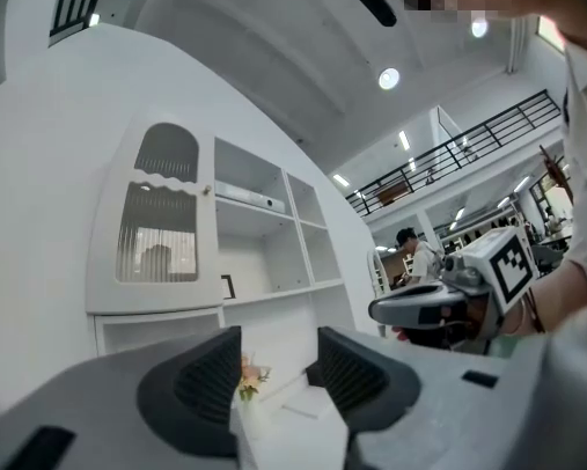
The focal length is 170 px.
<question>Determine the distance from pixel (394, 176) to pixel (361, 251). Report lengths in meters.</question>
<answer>3.888 meters</answer>
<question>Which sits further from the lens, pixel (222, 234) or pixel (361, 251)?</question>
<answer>Pixel (361, 251)</answer>
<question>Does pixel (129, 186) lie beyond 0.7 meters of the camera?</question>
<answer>No</answer>
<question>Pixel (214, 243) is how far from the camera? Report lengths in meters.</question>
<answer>0.444 meters</answer>
